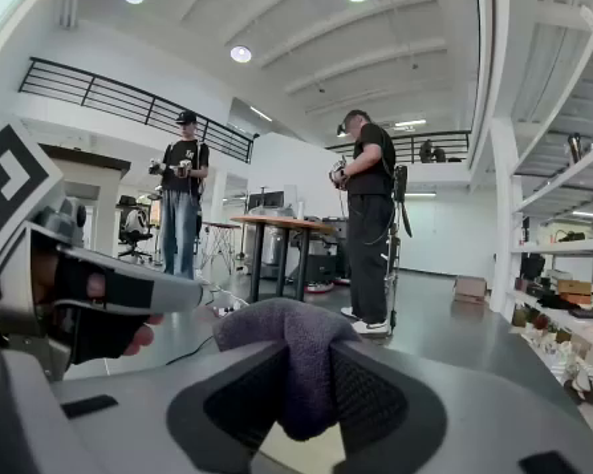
the spot at (x=185, y=300) depth value: 0.14 meters
d(the spot at (x=203, y=154), the spot at (x=361, y=118)): 1.59 meters
depth to the spot at (x=269, y=75): 5.64 meters
the spot at (x=305, y=80) depth value: 5.55 meters
dist the spot at (x=430, y=121) to the spot at (x=185, y=300): 8.44 meters
the spot at (x=344, y=284) vs the spot at (x=430, y=121) farther: the spot at (x=430, y=121)
distance camera to the spot at (x=361, y=118): 1.44 meters
